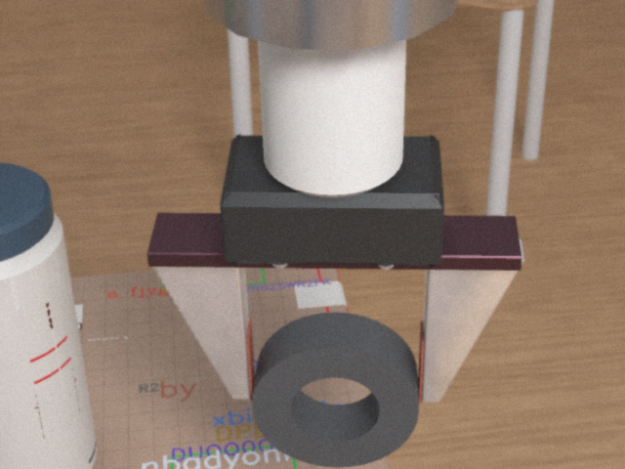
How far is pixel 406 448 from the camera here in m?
1.489

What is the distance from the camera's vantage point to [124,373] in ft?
1.965

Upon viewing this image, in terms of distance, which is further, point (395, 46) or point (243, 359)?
point (243, 359)

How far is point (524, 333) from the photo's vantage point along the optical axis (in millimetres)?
1674

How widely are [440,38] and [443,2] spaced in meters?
2.199

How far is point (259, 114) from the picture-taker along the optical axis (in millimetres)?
2221

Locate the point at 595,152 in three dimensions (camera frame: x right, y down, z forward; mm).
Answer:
(491, -142, 2085)

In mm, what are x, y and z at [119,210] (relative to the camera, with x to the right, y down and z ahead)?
(-314, -39, 1955)

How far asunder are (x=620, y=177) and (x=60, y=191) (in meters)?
0.939

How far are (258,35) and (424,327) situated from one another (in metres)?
0.139

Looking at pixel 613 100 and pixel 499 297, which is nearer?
pixel 499 297

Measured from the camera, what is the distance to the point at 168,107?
2.249m

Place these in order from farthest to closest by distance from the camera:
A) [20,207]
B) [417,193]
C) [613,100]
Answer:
[613,100]
[20,207]
[417,193]

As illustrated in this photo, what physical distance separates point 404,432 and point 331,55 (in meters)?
0.163

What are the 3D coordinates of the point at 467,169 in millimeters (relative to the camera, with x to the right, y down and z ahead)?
(264, -111, 2045)

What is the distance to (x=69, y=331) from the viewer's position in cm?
49.3

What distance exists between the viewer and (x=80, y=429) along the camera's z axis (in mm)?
518

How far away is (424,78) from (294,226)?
1996 mm

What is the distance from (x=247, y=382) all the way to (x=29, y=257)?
10.0cm

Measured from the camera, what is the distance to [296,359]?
16.49 inches

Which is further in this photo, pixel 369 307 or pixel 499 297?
pixel 369 307

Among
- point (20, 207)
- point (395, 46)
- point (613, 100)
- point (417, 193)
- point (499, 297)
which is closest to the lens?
point (395, 46)

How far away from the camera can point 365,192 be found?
367 millimetres
